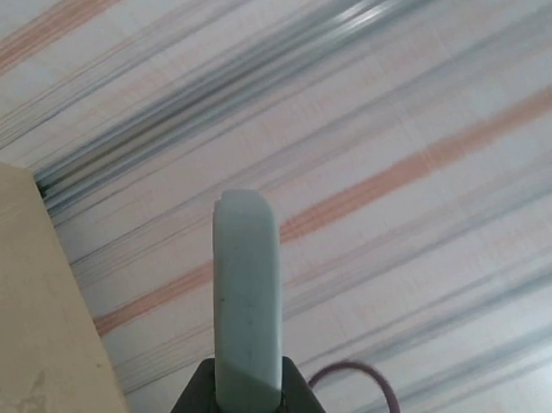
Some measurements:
### Estimate the distance between the camera and the case at pixel column 246, row 317. (Unit: meters) Digits only.
0.077

### I need to know if the surface at column 440, row 146 is closer than 0.33 meters to the camera. (Y/N)
N

### From the surface at column 292, row 249, how far is the case at pixel column 246, row 317 (meters)? Digits only.
0.646

### Could you estimate how much farther the surface at column 292, row 249 is from the camera than the surface at column 242, row 397 (meters)? Digits only.
0.645

### Compute the depth difference, the surface at column 186, row 253 minus the surface at column 230, row 211. (Unit: meters) Digits only.
0.658

### Estimate the camera's range to the surface at column 272, row 23. (Unit: meters) Digits only.
0.669

### 0.4 meters: is the surface at column 374, row 354 farther than that from the camera? (Y/N)
Y

